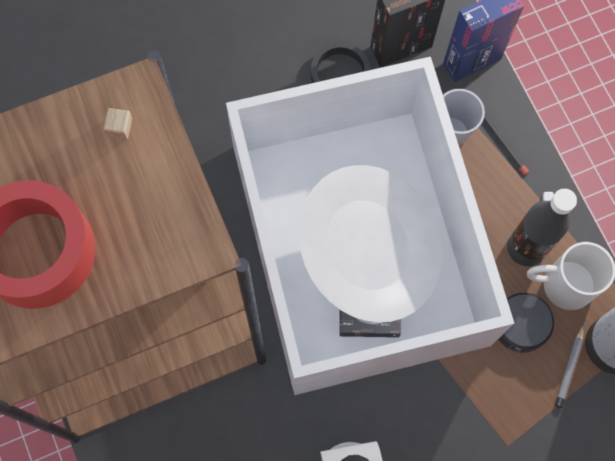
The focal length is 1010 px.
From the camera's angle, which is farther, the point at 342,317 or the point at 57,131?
the point at 342,317

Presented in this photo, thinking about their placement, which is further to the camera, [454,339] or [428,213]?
[428,213]

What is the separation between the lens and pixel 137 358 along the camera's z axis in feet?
4.24

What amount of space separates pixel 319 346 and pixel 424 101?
394 millimetres

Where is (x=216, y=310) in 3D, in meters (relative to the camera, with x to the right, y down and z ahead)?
(-0.102, 0.089, 1.126)

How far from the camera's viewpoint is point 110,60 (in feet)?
5.33

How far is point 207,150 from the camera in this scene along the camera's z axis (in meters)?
1.58

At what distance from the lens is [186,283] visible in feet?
3.11

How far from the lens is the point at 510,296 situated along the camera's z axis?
1483 mm

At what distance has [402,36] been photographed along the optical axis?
154.7cm

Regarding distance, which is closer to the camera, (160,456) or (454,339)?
(454,339)

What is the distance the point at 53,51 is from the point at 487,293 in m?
0.80

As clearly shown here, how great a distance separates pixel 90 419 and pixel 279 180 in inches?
17.99

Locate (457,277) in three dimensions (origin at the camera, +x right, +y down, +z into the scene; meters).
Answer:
(0.226, 0.071, 1.521)

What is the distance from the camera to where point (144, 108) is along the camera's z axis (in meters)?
1.00

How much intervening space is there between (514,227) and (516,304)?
134 mm

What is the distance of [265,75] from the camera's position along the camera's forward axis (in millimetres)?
1618
